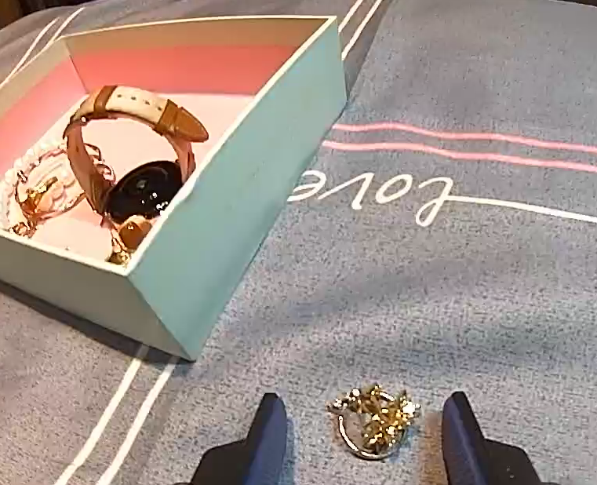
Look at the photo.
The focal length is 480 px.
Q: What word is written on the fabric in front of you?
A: The word "love", upside down.
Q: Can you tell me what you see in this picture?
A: A brooch-like ring with gold and clear decorations lies on a gray-blue cloth between two dark gripper fingers, near an open box holding a watch and other jewelry.
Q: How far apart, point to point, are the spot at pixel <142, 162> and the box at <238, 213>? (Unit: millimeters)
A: 102 mm
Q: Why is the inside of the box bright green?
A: It isn't green; it's pink.
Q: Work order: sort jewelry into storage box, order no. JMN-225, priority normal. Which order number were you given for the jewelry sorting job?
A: The order number is JMN-225.
